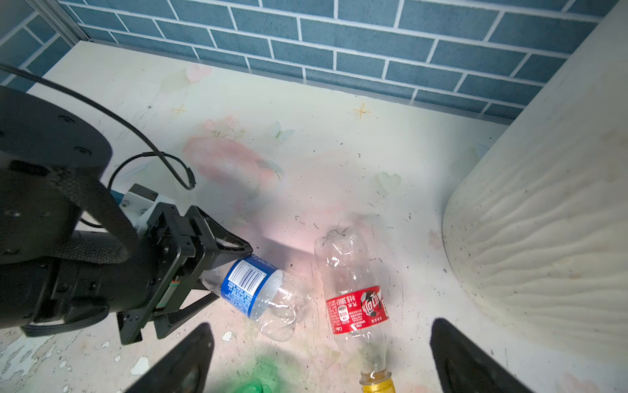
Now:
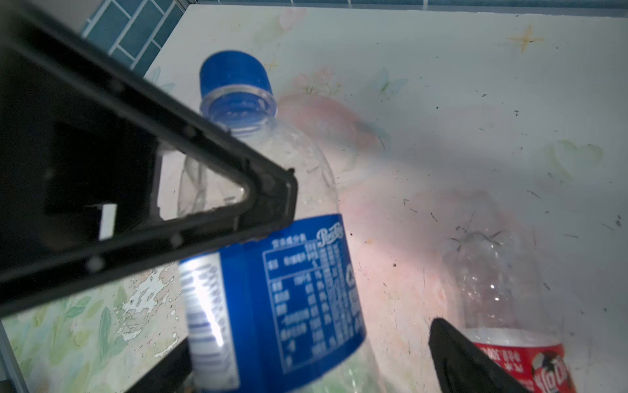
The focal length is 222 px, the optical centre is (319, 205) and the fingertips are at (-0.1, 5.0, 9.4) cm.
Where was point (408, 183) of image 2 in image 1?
[297, 204]
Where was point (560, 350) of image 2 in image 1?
[376, 289]
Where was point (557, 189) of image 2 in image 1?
[381, 200]
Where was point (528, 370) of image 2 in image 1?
[359, 304]
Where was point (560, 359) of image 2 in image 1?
[375, 293]
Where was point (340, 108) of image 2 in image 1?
[244, 149]
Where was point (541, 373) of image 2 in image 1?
[365, 303]
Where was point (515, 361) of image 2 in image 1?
[353, 300]
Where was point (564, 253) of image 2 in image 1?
[386, 238]
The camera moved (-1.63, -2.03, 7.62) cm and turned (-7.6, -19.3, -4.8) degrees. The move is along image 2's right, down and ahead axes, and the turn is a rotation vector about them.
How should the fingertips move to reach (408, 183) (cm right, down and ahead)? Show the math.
Same point in image 1: (297, 204)
Lens distortion: small
Corrected for the turn = (297, 204) rotated by (7.6, 19.3, 4.8) degrees = (375, 175)
Parallax in x = 375 - 408 = -33 px
Pixels from centre = 375 - 319 = 56 px
Depth = (focal length * move right - pixels from centre * move ahead) / parallax = (222 * (-1.63) - 56 * 7.62) / (-33) = (-361.86 - 426.72) / (-33) = -788.58 / (-33) = 23.9 cm
Right of the camera ≈ 9.6 cm
Down from the camera ≈ -2.2 cm
From the fingertips = (right, down, depth) - fingertips = (9.6, -2.2, 23.9) - (-0.1, 5.0, 9.4) = (9.7, -7.2, 14.5) cm
If I closed now, would that point be between the fingertips? no
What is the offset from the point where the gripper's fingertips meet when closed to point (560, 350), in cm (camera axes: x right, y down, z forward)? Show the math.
Same point in image 1: (376, 289)
Lens distortion: small
Corrected for the turn = (376, 289) rotated by (7.6, 19.3, 4.8) degrees = (455, 275)
Parallax in x = 455 - 560 = -105 px
Pixels from centre = 455 - 319 = 136 px
Depth = (focal length * move right - pixels from centre * move ahead) / parallax = (222 * (-1.63) - 136 * 7.62) / (-105) = (-361.86 - 1036.32) / (-105) = -1398.18 / (-105) = 13.3 cm
Right of the camera ≈ 14.6 cm
Down from the camera ≈ 8.1 cm
From the fingertips = (right, down, depth) - fingertips = (14.6, 8.1, 13.3) - (-0.1, 5.0, 9.4) = (14.7, 3.1, 3.9) cm
If I closed now, would that point be between the fingertips? no
